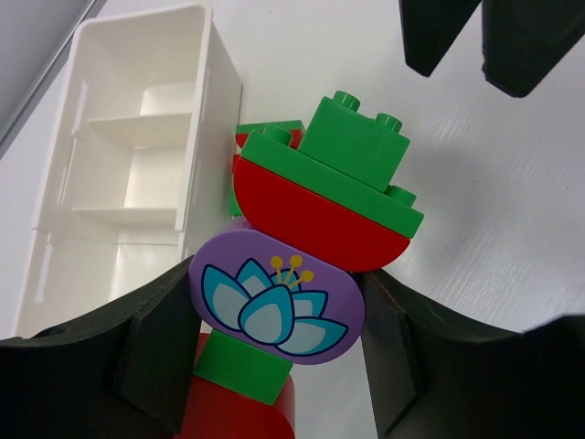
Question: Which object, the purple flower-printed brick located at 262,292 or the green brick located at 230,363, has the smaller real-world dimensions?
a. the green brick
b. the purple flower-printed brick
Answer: a

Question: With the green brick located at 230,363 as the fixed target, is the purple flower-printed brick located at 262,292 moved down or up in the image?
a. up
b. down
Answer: b

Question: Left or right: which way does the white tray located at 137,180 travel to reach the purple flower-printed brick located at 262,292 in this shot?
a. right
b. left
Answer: a

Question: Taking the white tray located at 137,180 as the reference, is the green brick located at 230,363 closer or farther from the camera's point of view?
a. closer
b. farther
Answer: a

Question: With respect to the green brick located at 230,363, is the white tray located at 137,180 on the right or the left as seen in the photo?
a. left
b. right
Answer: a

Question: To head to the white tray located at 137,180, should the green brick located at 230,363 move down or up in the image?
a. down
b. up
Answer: b

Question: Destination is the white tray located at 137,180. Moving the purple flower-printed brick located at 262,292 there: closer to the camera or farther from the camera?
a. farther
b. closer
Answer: a

